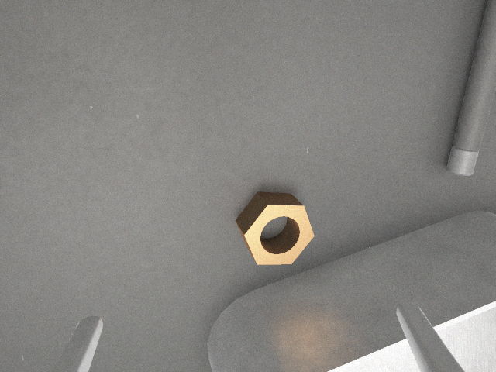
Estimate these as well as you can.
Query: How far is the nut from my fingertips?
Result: 11.1 cm
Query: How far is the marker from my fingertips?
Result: 17.8 cm
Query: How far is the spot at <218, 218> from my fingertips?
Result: 10.5 cm
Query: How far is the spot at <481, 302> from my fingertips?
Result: 13.6 cm
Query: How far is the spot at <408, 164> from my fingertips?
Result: 15.9 cm
